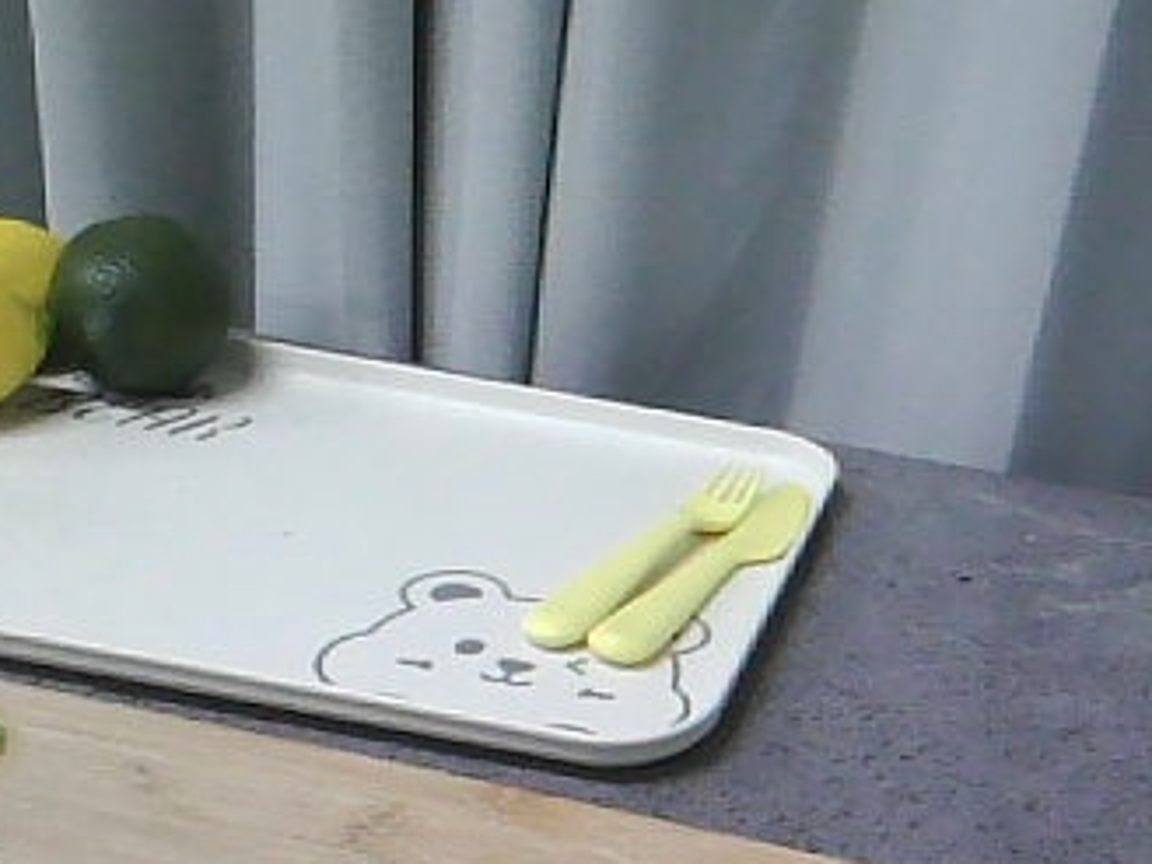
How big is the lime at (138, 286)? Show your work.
Actual size: about 6.9 cm
Opposite edges: (138, 215), (138, 393)
Size in pixels = 393 - 215 = 178 px
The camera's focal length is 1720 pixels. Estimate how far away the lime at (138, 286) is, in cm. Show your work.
Depth = focal length * actual size / size in pixels = 1720 * 6.9 / 178 = 66.7 cm
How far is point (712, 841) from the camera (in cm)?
43.9
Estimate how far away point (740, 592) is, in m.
0.596
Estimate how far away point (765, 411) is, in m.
0.819
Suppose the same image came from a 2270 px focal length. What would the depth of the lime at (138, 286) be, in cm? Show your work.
Depth = focal length * actual size / size in pixels = 2270 * 6.9 / 178 = 88.0 cm
